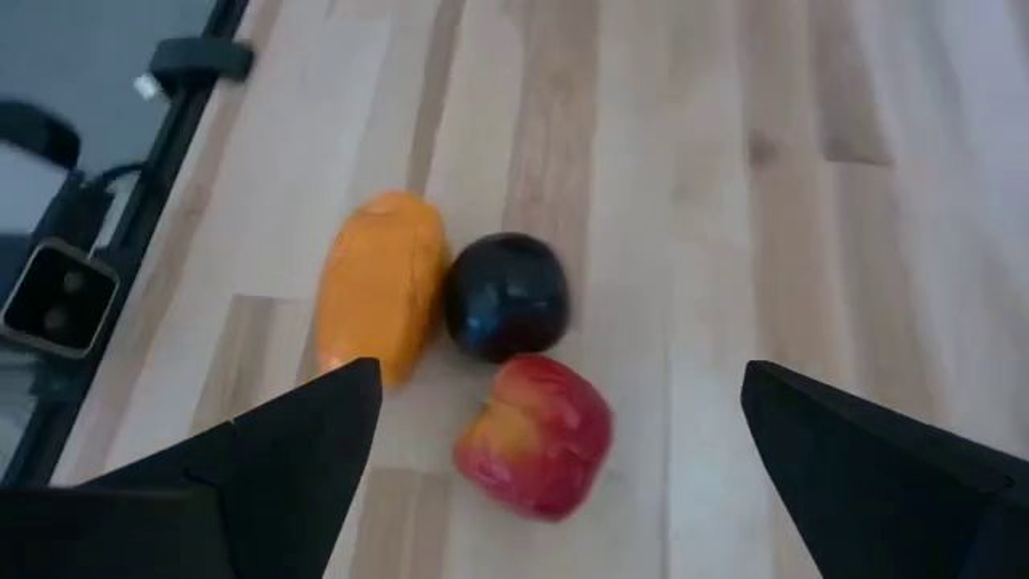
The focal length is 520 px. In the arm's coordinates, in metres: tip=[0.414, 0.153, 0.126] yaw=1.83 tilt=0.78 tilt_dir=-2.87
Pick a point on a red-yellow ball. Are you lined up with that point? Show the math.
Red-yellow ball: at (536, 435)
Spot straight below the gripper: (548, 439)
Offset right in the image ~ -0.005 m
Offset up in the image ~ 0.001 m
Image right, in the arm's axes = (cos(yaw), sin(yaw)) = (cos(1.83), sin(1.83)) = (-0.256, 0.967)
Image up, in the arm's axes = (-sin(yaw), cos(yaw)) = (-0.967, -0.256)
Move = offset right * image right + offset up * image up = -0.005 * (-0.256, 0.967) + 0.001 * (-0.967, -0.256) = (0.000, -0.005) m
New position = tip + move = (0.414, 0.153) + (0.000, -0.005) = (0.414, 0.148) m
Length of the move = sqrt(0.000**2 + (-0.005)**2) = 0.005 m
Lined up (within 0.02 m)? 0.005 < 0.02, so yes
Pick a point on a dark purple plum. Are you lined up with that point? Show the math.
Dark purple plum: at (505, 296)
Spot straight below the gripper: (548, 439)
Offset right in the image ~ -0.016 m
Offset up in the image ~ 0.057 m
Image right, in the arm's axes = (cos(yaw), sin(yaw)) = (cos(1.83), sin(1.83)) = (-0.256, 0.967)
Image up, in the arm's axes = (-sin(yaw), cos(yaw)) = (-0.967, -0.256)
Move = offset right * image right + offset up * image up = -0.016 * (-0.256, 0.967) + 0.057 * (-0.967, -0.256) = (-0.051, -0.030) m
New position = tip + move = (0.414, 0.153) + (-0.051, -0.030) = (0.363, 0.123) m
Length of the move = sqrt((-0.051)**2 + (-0.030)**2) = 0.059 m
Lined up (within 0.02 m)? 0.059 >= 0.02, so no
